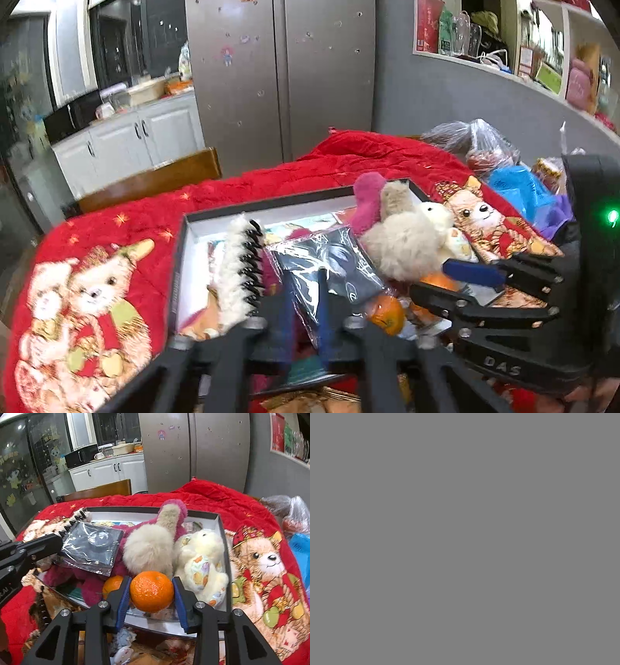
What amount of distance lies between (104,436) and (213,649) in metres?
2.406

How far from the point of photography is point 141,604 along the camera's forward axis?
0.305 feet

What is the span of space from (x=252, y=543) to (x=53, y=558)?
1.038 ft

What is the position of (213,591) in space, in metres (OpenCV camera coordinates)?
(0.060, 0.053, 0.115)

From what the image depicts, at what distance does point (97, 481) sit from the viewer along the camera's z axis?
1610 millimetres

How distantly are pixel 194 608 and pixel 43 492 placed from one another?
2137 mm

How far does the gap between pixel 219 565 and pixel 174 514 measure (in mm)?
82

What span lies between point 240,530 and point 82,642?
0.320 metres

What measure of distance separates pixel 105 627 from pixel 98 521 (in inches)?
10.88

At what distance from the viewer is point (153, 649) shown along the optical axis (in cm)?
10.8

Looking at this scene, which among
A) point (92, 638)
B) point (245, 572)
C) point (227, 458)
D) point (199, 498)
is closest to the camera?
point (92, 638)

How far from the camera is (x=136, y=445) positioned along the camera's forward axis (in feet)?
4.596

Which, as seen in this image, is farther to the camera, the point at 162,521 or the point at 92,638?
the point at 162,521

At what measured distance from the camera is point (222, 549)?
14.4 centimetres

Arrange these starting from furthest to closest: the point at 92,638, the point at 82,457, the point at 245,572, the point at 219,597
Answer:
the point at 82,457, the point at 245,572, the point at 219,597, the point at 92,638

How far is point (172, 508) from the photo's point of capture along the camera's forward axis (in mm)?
153

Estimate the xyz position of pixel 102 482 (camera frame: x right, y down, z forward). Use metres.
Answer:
(-0.721, -0.797, 1.607)

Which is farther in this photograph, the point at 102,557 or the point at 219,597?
the point at 102,557

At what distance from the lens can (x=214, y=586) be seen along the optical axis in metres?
0.119

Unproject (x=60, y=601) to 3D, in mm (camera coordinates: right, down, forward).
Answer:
(-131, 85, 132)

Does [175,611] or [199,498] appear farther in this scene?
[199,498]

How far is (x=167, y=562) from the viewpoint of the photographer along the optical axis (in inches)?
4.92

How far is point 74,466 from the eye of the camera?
146.2cm
